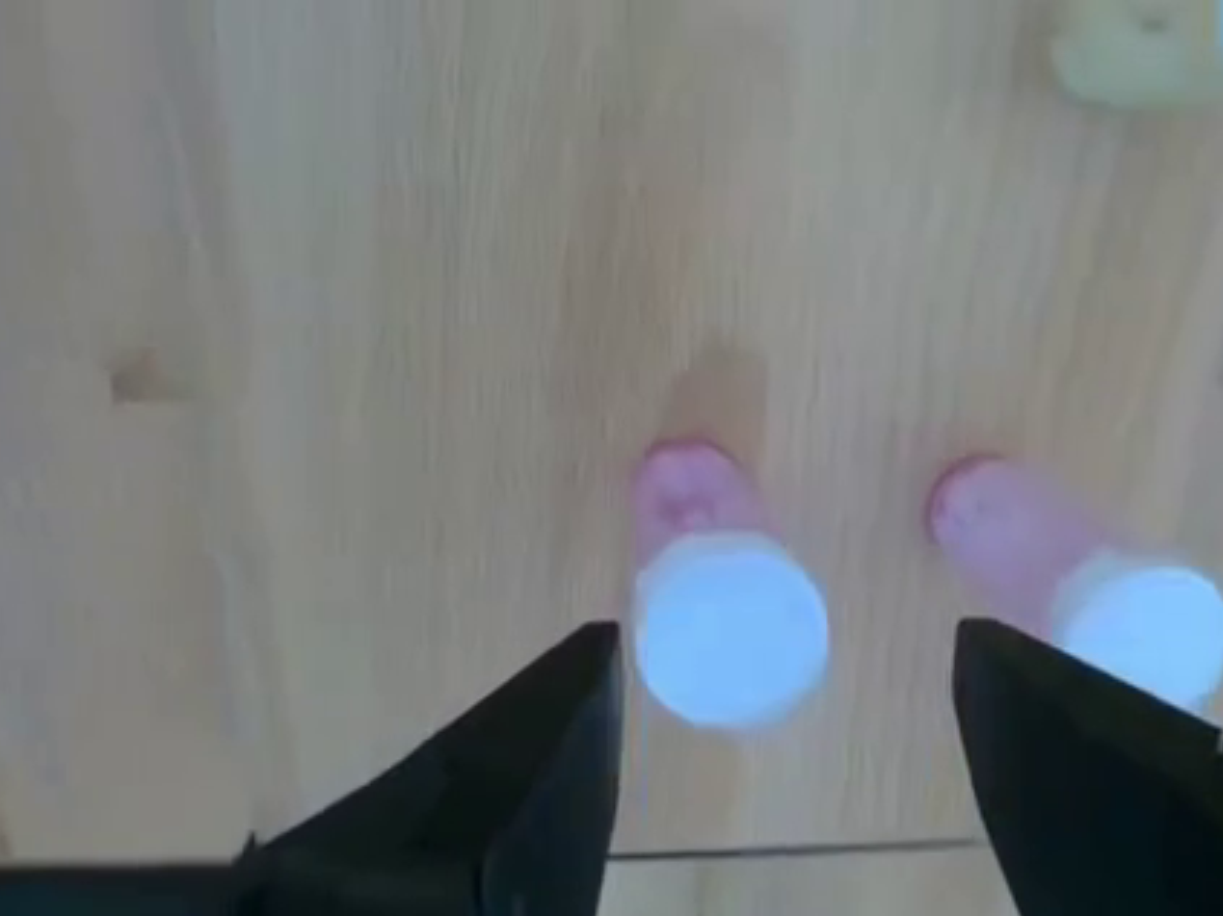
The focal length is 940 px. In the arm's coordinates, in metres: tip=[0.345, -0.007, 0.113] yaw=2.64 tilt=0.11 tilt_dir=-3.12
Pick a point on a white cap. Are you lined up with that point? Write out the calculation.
White cap: pixel (730, 634)
Where the gripper would land: (760, 612)
Error right in the image ≈ -0.004 m
Error up in the image ≈ -0.003 m
Image right, in the arm's axes = (cos(yaw), sin(yaw)) = (cos(2.64), sin(2.64)) = (-0.877, 0.481)
Image up, in the arm's axes = (-sin(yaw), cos(yaw)) = (-0.481, -0.877)
Move = error right × image right + error up × image up = -0.004 × (-0.877, 0.481) + (-0.003) × (-0.481, -0.877) = (0.005, 0.001) m
Target = tip + move = (0.345, -0.007) + (0.005, 0.001) = (0.350, -0.006) m
Length of the move = √(0.005² + 0.001²) = 0.005 m
Lined up (within 0.02 m)? 0.005 < 0.02, so yes
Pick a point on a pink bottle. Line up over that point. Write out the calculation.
Pink bottle: pixel (1094, 593)
Where the gripper would land: (760, 612)
Error right in the image ≈ 0.051 m
Error up in the image ≈ -0.002 m
Image right, in the arm's axes = (cos(yaw), sin(yaw)) = (cos(2.64), sin(2.64)) = (-0.877, 0.481)
Image up, in the arm's axes = (-sin(yaw), cos(yaw)) = (-0.481, -0.877)
Move = error right × image right + error up × image up = 0.051 × (-0.877, 0.481) + (-0.002) × (-0.481, -0.877) = (-0.044, 0.026) m
Target = tip + move = (0.345, -0.007) + (-0.044, 0.026) = (0.301, 0.019) m
Length of the move = √((-0.044)² + 0.026²) = 0.051 m
Already lined up (within 0.02 m)? 0.051 ≥ 0.02, so no
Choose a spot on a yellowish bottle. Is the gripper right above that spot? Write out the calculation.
Yellowish bottle: pixel (1146, 53)
Where the gripper would land: (760, 612)
Error right in the image ≈ 0.061 m
Error up in the image ≈ 0.074 m
Image right, in the arm's axes = (cos(yaw), sin(yaw)) = (cos(2.64), sin(2.64)) = (-0.877, 0.481)
Image up, in the arm's axes = (-sin(yaw), cos(yaw)) = (-0.481, -0.877)
Move = error right × image right + error up × image up = 0.061 × (-0.877, 0.481) + 0.074 × (-0.481, -0.877) = (-0.089, -0.036) m
Target = tip + move = (0.345, -0.007) + (-0.089, -0.036) = (0.256, -0.043) m
Length of the move = √((-0.089)² + (-0.036)²) = 0.096 m
Lined up (within 0.02 m)? 0.096 ≥ 0.02, so no
